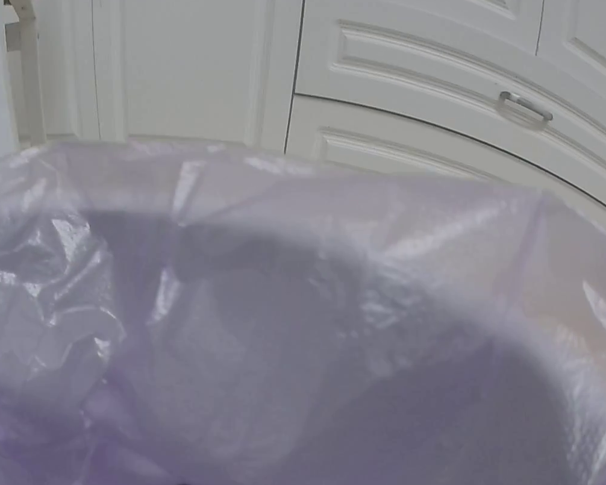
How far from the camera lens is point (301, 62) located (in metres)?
0.533

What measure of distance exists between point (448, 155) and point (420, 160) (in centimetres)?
5.3

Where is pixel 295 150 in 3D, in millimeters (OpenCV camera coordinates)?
(-9, -171, 604)

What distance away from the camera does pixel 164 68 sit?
54.0cm

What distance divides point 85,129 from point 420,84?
2.183ft

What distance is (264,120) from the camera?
0.582m

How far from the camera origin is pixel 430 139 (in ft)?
1.884

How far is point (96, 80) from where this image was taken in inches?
21.34

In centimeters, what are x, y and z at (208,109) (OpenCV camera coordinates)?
(-16.5, -25.9, 57.5)

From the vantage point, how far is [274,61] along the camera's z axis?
21.09 inches

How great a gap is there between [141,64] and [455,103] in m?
0.564

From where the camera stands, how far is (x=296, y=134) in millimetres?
591

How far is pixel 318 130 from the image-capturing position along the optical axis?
23.05 inches

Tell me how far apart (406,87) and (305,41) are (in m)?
0.181

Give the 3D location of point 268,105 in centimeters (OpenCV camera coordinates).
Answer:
(-5.1, -24.9, 56.9)

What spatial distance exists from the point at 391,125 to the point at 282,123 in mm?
191

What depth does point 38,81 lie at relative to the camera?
1.728ft
